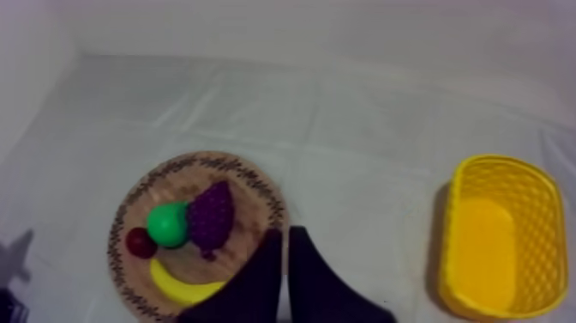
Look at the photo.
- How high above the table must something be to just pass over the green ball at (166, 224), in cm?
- 5.4 cm
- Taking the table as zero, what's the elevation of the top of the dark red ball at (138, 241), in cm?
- 4.1 cm
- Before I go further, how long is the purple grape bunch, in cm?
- 10.7 cm
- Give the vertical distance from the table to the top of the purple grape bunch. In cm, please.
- 5.2 cm
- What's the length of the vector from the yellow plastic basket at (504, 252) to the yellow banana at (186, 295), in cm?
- 47.7 cm
